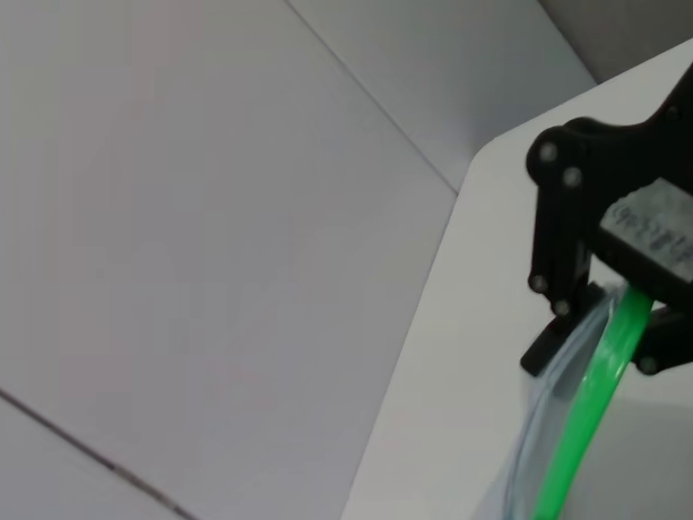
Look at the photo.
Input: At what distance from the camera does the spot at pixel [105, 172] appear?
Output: 44.4 cm
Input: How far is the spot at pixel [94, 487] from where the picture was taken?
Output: 39.5 cm
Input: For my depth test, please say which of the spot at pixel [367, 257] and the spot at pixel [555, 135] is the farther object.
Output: The spot at pixel [367, 257]
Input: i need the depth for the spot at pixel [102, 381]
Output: 41.0 cm
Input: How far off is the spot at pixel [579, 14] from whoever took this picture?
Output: 100.8 cm
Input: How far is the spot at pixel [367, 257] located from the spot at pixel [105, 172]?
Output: 24.2 cm
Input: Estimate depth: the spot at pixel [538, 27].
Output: 94.4 cm
